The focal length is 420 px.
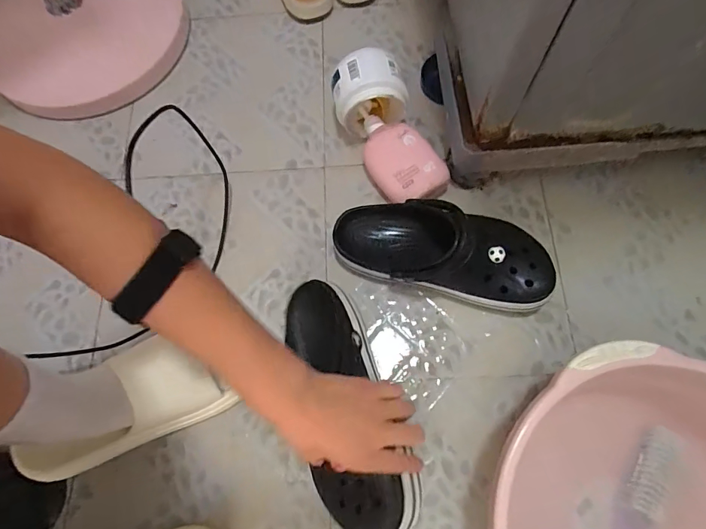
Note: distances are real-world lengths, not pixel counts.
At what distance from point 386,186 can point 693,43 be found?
33.0 cm

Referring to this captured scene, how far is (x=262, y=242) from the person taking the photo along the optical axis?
1.899ft

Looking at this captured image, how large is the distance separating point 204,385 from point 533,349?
1.294 feet

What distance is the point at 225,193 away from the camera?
61.1 centimetres

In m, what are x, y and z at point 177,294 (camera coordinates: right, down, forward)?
(-0.118, 0.020, 0.284)

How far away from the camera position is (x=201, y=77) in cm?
68.1

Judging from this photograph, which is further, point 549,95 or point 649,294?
point 649,294

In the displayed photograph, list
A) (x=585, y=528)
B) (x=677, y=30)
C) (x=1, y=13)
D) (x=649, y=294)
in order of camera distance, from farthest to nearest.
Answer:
(x=1, y=13), (x=649, y=294), (x=585, y=528), (x=677, y=30)

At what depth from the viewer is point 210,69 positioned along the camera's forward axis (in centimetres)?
68.4

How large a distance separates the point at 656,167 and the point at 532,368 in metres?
0.337

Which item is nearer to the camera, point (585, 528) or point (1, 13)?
point (585, 528)

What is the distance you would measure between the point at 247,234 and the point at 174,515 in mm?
349

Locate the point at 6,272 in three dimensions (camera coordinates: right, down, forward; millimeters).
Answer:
(-512, 11, 620)

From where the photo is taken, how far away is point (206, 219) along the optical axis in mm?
596

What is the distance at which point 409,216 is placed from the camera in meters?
0.522

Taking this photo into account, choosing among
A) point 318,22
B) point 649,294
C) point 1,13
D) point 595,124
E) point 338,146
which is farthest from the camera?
point 1,13

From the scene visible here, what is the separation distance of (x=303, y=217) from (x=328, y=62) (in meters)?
0.277

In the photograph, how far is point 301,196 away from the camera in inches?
23.64

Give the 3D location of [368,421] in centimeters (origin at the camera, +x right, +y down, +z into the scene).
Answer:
(1.3, 13.5, 36.0)

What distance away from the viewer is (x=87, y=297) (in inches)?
22.95

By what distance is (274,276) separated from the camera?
1.835 ft

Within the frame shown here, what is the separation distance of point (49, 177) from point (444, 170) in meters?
0.442

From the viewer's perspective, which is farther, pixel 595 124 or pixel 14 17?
pixel 14 17
